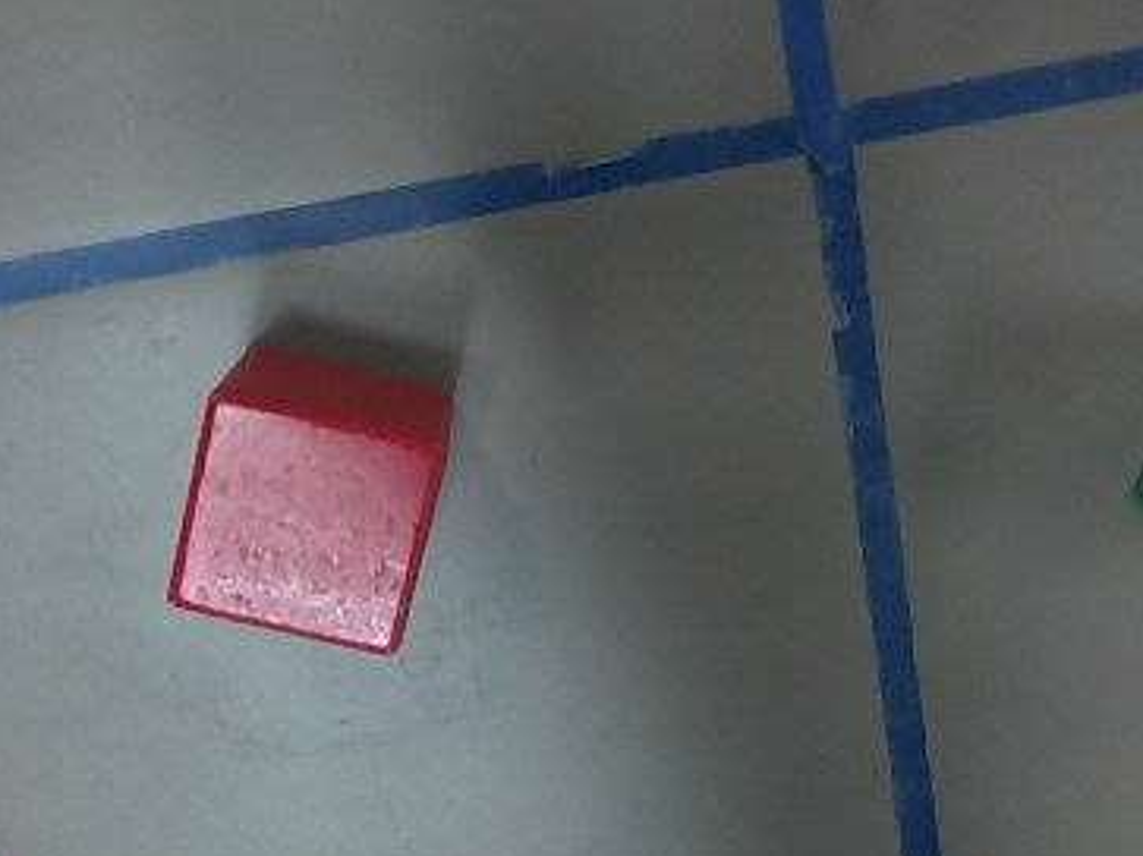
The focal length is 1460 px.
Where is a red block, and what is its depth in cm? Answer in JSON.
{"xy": [319, 454], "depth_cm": 29.2}
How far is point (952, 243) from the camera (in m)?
0.330
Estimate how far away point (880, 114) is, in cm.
32.2
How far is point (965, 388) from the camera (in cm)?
34.0
